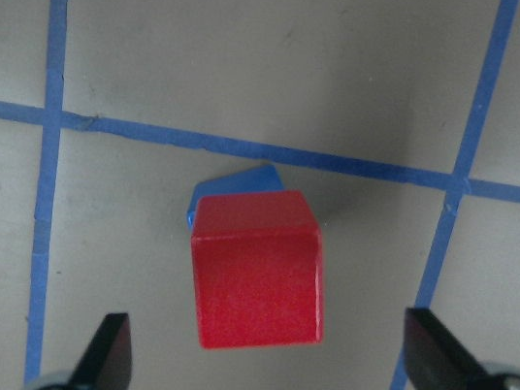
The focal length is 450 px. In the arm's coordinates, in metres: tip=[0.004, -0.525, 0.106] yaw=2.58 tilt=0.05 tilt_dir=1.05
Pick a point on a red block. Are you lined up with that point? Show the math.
Red block: at (255, 243)
Spot straight below the gripper: (262, 310)
Gap right in the picture ~ -0.003 m
Gap up in the picture ~ 0.027 m
Picture right, in the arm's axes = (cos(yaw), sin(yaw)) = (cos(2.58), sin(2.58)) = (-0.846, 0.533)
Picture up, in the arm's axes = (-sin(yaw), cos(yaw)) = (-0.533, -0.846)
Move = gap right * picture right + gap up * picture up = -0.003 * (-0.846, 0.533) + 0.027 * (-0.533, -0.846) = (-0.012, -0.024) m
Target = tip + move = (0.004, -0.525) + (-0.012, -0.024) = (-0.008, -0.549) m
Distance to move = sqrt((-0.012)**2 + (-0.024)**2) = 0.027 m
Lined up (within 0.02 m)? 0.027 >= 0.02, so no
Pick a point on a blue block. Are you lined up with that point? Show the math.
Blue block: at (262, 178)
Spot straight below the gripper: (262, 310)
Gap right in the picture ~ 0.005 m
Gap up in the picture ~ 0.034 m
Picture right, in the arm's axes = (cos(yaw), sin(yaw)) = (cos(2.58), sin(2.58)) = (-0.846, 0.533)
Picture up, in the arm's axes = (-sin(yaw), cos(yaw)) = (-0.533, -0.846)
Move = gap right * picture right + gap up * picture up = 0.005 * (-0.846, 0.533) + 0.034 * (-0.533, -0.846) = (-0.022, -0.026) m
Target = tip + move = (0.004, -0.525) + (-0.022, -0.026) = (-0.018, -0.551) m
Distance to move = sqrt((-0.022)**2 + (-0.026)**2) = 0.034 m
Lined up (within 0.02 m)? 0.034 >= 0.02, so no
